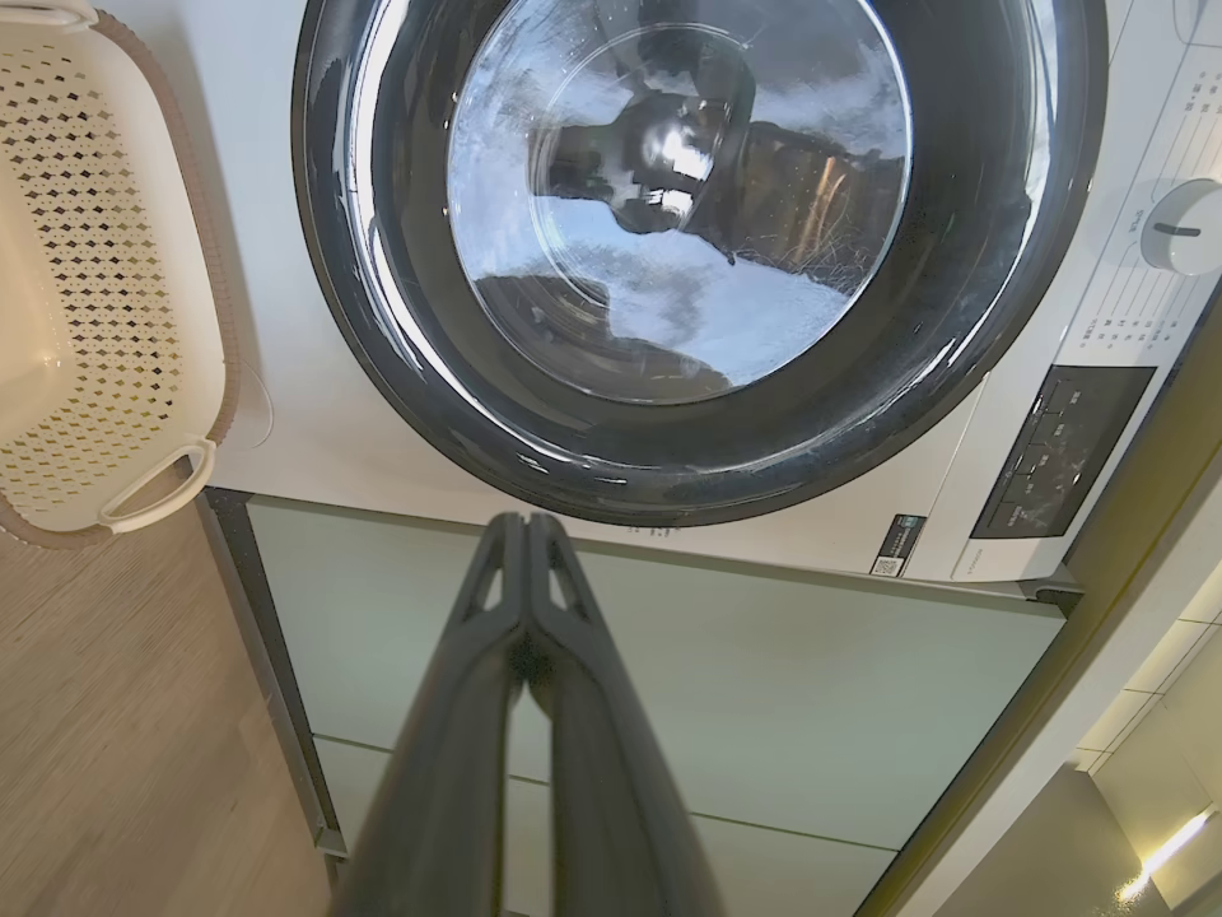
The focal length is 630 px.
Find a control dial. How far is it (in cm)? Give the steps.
Position in the image: (1193, 227)
Endpoints: (1182, 274), (1211, 179)
Size in pixels = √((1211 - 1182)² + (274 - 179)²) = 99 px
Real size ≈ 5.9 cm
Depth = focal length · real size / size in pixels = 630 · 5.9 / 99 = 37.5 cm
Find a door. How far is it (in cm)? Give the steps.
Position in the image: (1001, 255)
Endpoints: (313, 264), (1058, 264)
Size in pixels = 1058 - 313 = 745 px
Real size ≈ 48.7 cm
Depth = focal length · real size / size in pixels = 630 · 48.7 / 745 = 41.2 cm
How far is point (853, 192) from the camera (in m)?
0.41
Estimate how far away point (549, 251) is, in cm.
47.7
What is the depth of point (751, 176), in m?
0.43
